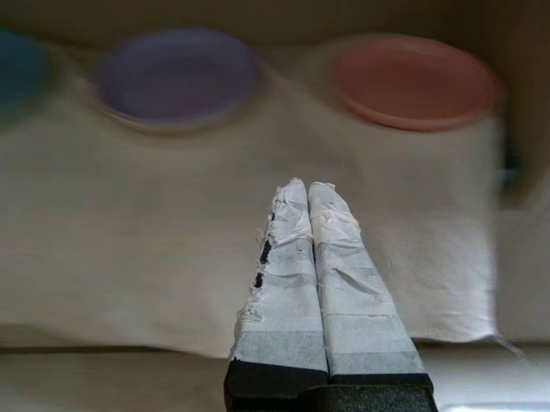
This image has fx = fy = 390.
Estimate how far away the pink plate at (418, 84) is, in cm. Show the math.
Actual span ~ 19.8 cm
Opposite edges: (331, 73), (495, 94)
Span in the image = sqrt((495 - 331)**2 + (94 - 73)**2) = 165 px
Distance from the camera = focal length * actual span / span in the image = 390 * 19.8 / 165 = 46.8 cm
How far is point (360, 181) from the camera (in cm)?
42.5
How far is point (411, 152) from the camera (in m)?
0.42
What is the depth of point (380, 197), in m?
0.42
